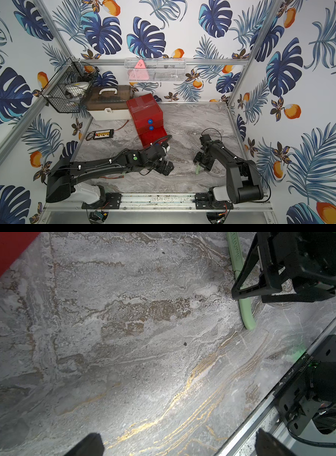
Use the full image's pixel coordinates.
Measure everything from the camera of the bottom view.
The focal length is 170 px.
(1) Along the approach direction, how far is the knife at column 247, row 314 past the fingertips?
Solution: That'd be 0.189 metres.
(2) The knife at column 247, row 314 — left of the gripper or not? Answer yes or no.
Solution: No
